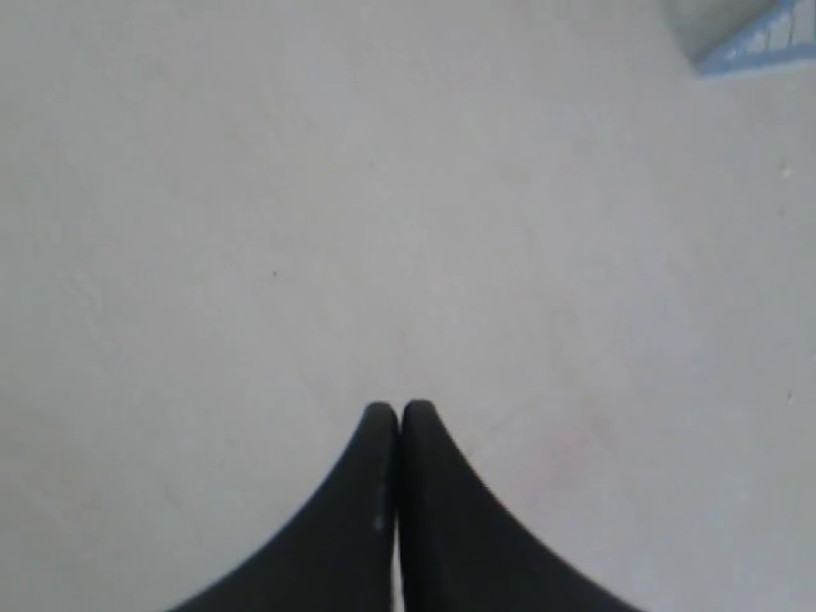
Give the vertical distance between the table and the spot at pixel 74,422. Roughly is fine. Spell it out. zero centimetres
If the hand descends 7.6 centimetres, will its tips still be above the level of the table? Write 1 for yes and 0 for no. 1
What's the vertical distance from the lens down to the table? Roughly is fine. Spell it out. twenty-four centimetres
